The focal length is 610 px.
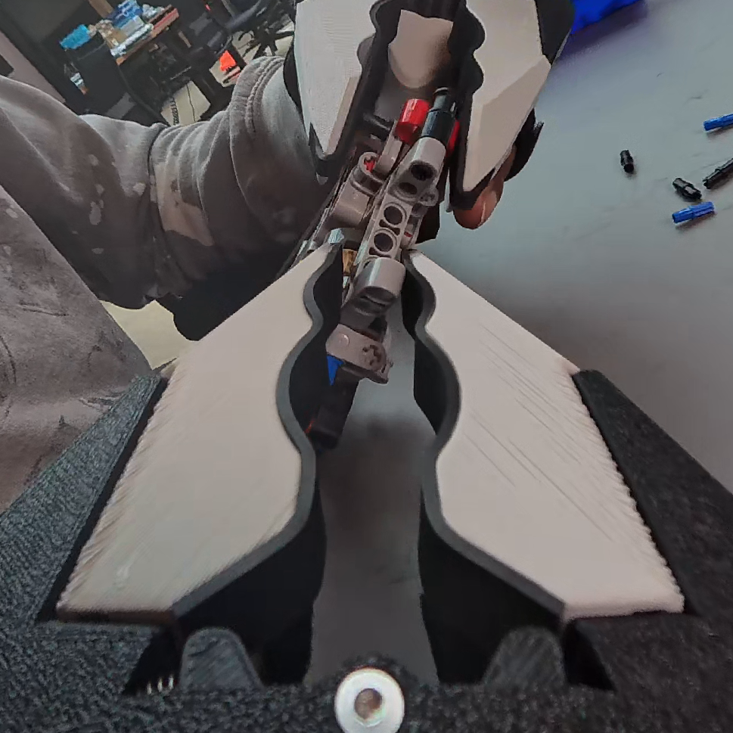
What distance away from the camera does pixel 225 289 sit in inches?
17.13

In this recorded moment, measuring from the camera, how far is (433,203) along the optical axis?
138mm

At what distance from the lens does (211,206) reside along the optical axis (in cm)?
39.1

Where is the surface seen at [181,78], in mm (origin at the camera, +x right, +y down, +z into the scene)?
(-1447, -2285, 4590)

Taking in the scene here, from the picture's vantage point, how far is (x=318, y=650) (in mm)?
221

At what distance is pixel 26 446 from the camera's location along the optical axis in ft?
0.932

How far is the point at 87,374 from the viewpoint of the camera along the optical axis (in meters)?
0.330

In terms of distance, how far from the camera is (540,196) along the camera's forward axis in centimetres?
33.1

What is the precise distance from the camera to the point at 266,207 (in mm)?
377

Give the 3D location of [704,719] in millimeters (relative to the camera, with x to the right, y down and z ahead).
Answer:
(30, 31, 57)

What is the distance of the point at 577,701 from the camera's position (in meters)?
0.055
